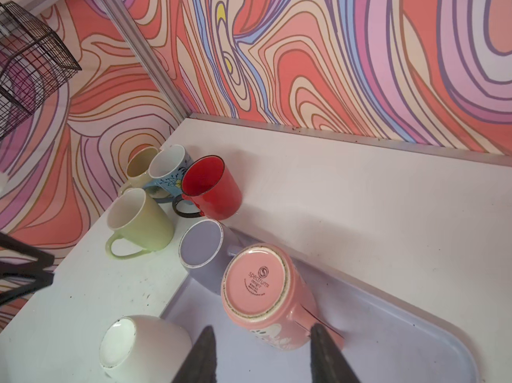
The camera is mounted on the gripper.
**For someone opposite the camera, to bring the pink mug at pixel 266,296 closer to the white mug at pixel 144,348, should I say move it to your right or left?**
right

**To keep a tool well away from the pink mug at pixel 266,296, on which side of the white mug at pixel 144,348 should it wait, left or right in the image?**
left

**Would telling the robot to swing its gripper leftward in the camera frame send it toward it or away from it, with respect to the beige mug at pixel 139,223?**
toward it

